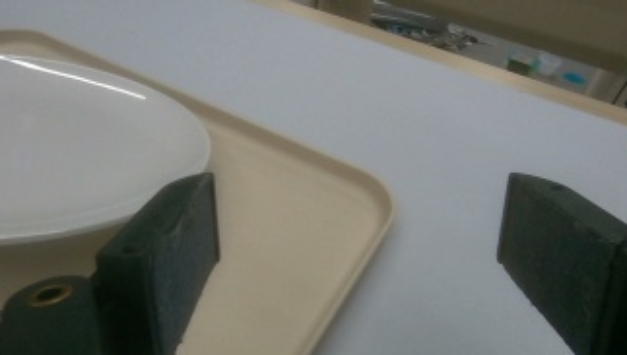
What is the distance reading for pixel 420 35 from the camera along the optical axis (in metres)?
2.175

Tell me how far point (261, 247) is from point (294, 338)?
0.055 meters

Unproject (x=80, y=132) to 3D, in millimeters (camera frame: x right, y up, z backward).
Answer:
(-156, 30, -284)

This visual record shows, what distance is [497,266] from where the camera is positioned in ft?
0.788

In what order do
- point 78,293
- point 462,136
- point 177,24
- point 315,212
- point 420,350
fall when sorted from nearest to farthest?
point 78,293, point 420,350, point 315,212, point 462,136, point 177,24

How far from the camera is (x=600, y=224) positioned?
73mm

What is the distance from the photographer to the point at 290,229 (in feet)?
0.791

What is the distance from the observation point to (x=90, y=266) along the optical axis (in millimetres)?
207

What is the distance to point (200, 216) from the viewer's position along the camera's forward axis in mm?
90

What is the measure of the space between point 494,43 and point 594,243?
2.482 metres

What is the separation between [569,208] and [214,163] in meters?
0.228

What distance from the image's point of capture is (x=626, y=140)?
0.368 metres

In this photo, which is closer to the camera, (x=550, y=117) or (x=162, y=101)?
(x=162, y=101)

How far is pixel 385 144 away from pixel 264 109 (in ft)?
0.325

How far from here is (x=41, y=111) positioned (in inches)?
11.59

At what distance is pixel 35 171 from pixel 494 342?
27.1 cm

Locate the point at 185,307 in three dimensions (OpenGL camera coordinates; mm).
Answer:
(-25, -25, -82)

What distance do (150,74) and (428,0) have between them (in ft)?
4.601

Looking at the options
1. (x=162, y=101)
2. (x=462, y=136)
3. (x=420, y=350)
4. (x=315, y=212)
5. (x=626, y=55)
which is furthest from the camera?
(x=626, y=55)

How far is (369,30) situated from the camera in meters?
0.616

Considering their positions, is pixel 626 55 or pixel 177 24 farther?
pixel 626 55

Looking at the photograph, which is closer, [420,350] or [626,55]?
[420,350]

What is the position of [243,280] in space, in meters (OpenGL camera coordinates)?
(-0.035, -0.051, -0.213)
